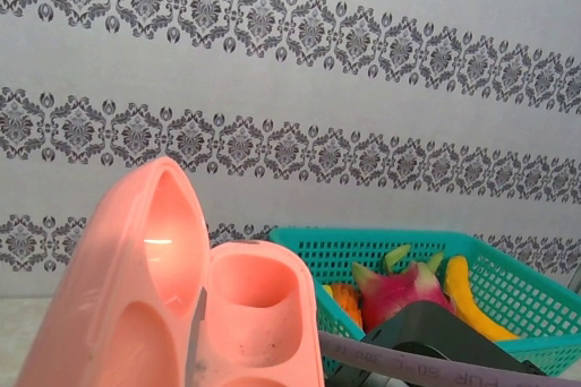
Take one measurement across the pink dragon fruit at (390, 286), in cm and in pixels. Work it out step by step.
Physical size: about 8.4 cm
Opposite edges: (361, 293), (435, 277)
Size in pixels = sqrt((435 - 361)^2 + (293 - 277)^2) = 76 px
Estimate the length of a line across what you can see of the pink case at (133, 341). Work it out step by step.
Physical size: about 4.1 cm
Opposite edges: (35, 341), (316, 341)
Size in pixels = 316 - 35 = 281 px
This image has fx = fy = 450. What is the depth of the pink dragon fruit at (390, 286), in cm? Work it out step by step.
Distance from the camera = focal length * physical size / size in pixels = 450 * 8.4 / 76 = 49.7 cm
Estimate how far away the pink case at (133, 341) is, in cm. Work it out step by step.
Distance from the camera = focal length * physical size / size in pixels = 450 * 4.1 / 281 = 6.6 cm
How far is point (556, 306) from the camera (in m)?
0.552
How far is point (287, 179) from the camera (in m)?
0.562
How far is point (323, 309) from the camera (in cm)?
42.6
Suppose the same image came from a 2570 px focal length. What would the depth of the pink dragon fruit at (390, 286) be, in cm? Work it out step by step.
Distance from the camera = focal length * physical size / size in pixels = 2570 * 8.4 / 76 = 284.1 cm
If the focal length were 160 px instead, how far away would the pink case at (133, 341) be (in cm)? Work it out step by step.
Distance from the camera = focal length * physical size / size in pixels = 160 * 4.1 / 281 = 2.3 cm
